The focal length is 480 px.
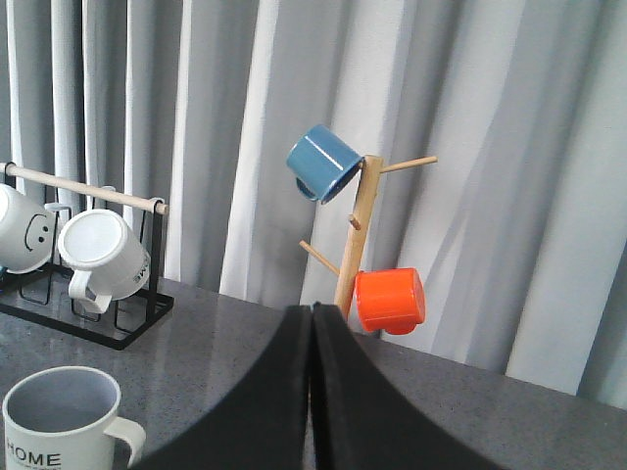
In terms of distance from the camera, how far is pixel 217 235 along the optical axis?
2.608 feet

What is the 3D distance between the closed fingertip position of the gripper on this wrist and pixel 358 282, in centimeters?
46.4

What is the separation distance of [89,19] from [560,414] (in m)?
0.840

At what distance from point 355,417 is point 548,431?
2.099ft

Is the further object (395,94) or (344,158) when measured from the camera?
(395,94)

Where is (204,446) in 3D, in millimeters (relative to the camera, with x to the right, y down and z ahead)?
(-13, 28, 61)

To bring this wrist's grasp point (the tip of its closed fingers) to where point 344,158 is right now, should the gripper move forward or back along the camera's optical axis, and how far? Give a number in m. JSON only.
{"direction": "forward", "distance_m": 0.416}

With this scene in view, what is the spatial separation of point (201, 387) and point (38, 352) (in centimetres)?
19.7

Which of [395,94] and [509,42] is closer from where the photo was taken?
[509,42]

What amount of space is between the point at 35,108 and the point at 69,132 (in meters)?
0.073

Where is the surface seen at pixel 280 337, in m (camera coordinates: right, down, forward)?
(-0.006, 0.022, 0.095)

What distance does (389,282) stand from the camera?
0.562m

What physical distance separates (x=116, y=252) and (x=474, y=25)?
0.498 meters

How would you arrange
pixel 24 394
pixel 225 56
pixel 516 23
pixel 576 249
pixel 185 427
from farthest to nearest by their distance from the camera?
pixel 225 56 → pixel 576 249 → pixel 516 23 → pixel 185 427 → pixel 24 394

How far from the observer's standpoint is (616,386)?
664mm

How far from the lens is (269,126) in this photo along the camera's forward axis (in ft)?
2.248

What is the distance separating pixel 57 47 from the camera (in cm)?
73.5

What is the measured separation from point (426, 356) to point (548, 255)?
0.720 ft

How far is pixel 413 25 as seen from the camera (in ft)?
2.015

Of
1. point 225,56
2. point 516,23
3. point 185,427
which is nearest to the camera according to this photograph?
point 185,427

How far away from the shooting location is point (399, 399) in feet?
0.237

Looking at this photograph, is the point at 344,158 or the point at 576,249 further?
the point at 576,249

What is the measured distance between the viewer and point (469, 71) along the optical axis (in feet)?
1.954

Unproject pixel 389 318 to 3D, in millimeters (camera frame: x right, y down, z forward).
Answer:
(92, 110, 558)

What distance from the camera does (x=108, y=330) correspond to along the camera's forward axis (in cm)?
63.2

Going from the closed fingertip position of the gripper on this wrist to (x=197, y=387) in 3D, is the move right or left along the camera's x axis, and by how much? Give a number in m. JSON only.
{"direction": "left", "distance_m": 0.135}

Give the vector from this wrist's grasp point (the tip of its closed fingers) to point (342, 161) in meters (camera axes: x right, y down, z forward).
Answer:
(0.032, -0.101, 0.415)
